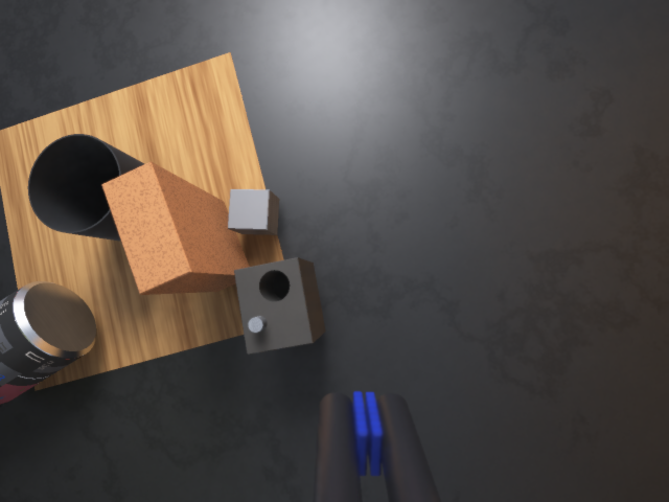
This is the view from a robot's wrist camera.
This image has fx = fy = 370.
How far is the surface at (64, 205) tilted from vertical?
roughly 1 degree
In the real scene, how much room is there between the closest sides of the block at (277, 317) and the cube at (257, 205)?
roughly 1.2 inches
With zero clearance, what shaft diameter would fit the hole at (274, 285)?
roughly 0.9 inches
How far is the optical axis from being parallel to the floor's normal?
roughly 8 degrees
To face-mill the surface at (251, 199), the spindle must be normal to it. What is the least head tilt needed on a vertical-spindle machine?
roughly 0 degrees
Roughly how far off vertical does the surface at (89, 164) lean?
roughly 1 degree
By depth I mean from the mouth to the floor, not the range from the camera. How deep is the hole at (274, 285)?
roughly 1.4 inches
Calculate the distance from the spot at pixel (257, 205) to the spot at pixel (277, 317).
roughly 3.9 inches
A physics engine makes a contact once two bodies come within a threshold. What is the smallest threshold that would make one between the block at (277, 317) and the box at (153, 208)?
roughly 0.3 inches
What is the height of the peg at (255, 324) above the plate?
roughly 0.4 inches
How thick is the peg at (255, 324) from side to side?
roughly 0.4 inches
